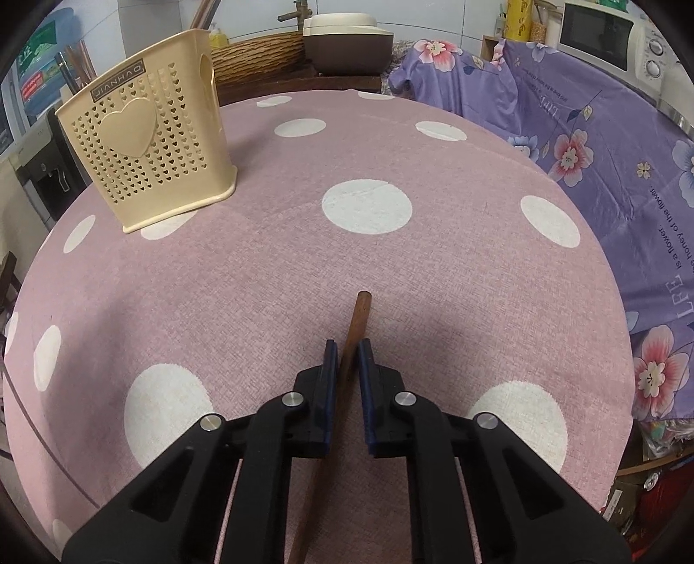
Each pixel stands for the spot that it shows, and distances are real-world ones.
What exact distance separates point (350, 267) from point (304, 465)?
11.3 cm

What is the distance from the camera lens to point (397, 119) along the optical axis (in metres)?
0.317

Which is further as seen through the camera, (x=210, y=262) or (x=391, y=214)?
(x=391, y=214)

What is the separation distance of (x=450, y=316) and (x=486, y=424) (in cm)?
8.1

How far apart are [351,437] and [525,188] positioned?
0.895 ft

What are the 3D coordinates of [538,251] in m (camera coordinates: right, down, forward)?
(0.148, -0.023, 0.167)

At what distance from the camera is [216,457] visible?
54 mm

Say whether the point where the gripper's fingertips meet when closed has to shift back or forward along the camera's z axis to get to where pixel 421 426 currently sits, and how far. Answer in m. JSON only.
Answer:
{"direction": "back", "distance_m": 0.064}

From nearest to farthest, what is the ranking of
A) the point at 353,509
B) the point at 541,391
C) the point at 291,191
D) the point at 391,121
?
1. the point at 353,509
2. the point at 541,391
3. the point at 291,191
4. the point at 391,121

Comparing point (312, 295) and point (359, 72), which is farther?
point (359, 72)

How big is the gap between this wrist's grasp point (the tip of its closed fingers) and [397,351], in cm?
2.5

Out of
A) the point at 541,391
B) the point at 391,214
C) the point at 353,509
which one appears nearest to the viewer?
the point at 353,509

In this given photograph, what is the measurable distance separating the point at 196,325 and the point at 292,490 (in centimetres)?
10.6

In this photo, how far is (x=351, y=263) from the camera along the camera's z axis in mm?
164

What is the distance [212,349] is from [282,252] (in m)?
0.077

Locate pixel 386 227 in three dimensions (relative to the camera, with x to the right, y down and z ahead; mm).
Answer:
(27, -37, 182)

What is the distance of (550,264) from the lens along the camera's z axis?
160 millimetres

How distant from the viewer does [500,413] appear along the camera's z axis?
105mm

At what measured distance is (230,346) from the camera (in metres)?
0.132

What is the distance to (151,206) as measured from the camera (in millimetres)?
192

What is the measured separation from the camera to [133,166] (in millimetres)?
154

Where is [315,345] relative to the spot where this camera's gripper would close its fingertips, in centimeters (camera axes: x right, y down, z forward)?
(-1.7, -0.3, 0.3)

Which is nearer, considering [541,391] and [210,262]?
[541,391]

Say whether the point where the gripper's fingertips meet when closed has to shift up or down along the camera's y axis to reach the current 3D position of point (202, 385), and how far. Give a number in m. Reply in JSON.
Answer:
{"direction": "down", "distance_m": 0.019}

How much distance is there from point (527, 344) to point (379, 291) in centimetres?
9.5

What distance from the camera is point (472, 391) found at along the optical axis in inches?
4.45

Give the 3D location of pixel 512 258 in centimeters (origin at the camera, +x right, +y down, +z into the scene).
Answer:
(11.8, -1.6, 16.4)
